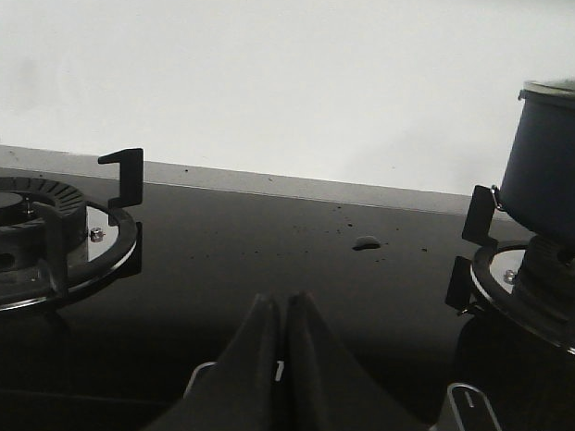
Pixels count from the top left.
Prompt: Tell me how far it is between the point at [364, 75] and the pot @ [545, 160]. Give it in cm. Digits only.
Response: 28.5

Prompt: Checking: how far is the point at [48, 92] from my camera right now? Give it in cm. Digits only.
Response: 53.4

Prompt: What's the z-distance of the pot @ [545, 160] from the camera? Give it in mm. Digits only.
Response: 287

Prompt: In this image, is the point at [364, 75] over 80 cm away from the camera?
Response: no

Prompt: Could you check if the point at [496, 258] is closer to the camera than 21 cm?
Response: no

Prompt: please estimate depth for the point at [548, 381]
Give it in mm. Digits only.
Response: 262

